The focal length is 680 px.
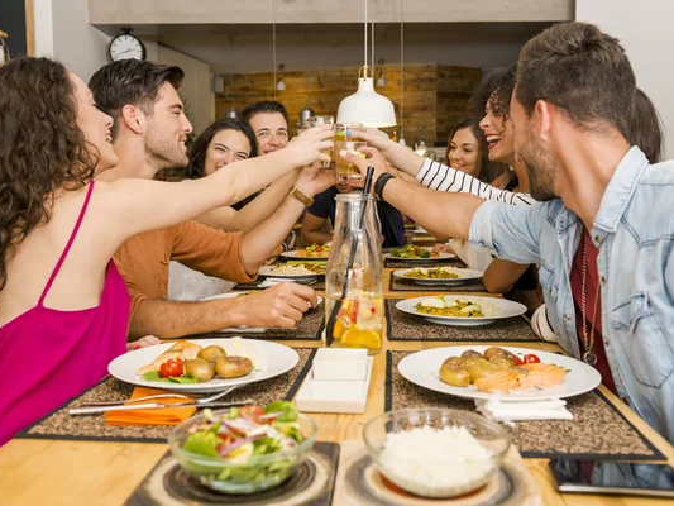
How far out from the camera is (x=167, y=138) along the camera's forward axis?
2.48 meters

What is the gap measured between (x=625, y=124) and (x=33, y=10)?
5603 mm

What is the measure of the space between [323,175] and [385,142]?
257 mm

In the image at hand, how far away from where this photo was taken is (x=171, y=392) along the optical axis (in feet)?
4.23

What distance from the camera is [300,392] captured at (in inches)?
49.3

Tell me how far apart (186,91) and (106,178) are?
301 inches

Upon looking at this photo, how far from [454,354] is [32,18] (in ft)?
18.2

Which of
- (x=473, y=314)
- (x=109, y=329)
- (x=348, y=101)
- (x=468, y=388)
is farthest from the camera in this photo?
(x=348, y=101)

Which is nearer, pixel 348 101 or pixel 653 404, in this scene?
pixel 653 404

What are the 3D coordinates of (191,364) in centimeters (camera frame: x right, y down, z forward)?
(-28, 22, 133)

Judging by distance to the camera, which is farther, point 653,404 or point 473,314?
point 473,314

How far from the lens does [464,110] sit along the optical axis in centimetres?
1116

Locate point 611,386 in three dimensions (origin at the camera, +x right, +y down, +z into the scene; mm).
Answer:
(633, 308, 1576)

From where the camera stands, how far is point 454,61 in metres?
10.5

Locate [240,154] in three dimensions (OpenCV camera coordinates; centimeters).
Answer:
(-52, -53, 369)

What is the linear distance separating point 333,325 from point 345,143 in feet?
2.87

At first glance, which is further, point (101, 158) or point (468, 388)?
point (101, 158)

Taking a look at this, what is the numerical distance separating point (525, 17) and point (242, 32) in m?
2.96

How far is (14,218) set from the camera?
148 centimetres

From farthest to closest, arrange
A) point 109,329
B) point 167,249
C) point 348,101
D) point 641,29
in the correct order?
point 641,29 > point 348,101 > point 167,249 > point 109,329

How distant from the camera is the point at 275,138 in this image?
4.47 meters

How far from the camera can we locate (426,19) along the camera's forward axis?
671 cm

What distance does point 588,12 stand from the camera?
6255mm
